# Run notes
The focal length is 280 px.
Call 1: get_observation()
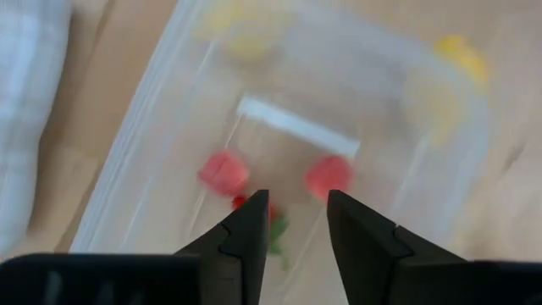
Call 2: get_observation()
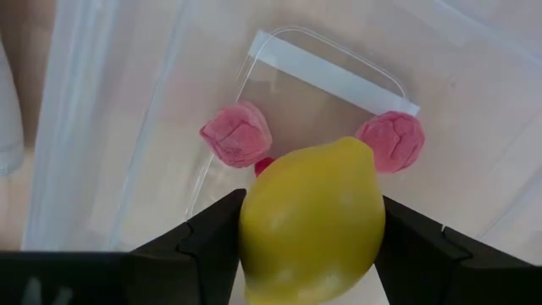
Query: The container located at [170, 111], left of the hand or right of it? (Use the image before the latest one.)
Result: Left.
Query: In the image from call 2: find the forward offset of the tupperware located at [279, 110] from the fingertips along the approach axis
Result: 33 mm.
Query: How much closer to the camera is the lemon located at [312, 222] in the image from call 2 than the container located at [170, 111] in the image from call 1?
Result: 104 mm.
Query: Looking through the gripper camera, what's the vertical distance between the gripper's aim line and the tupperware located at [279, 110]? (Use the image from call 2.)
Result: Up: 31 mm.
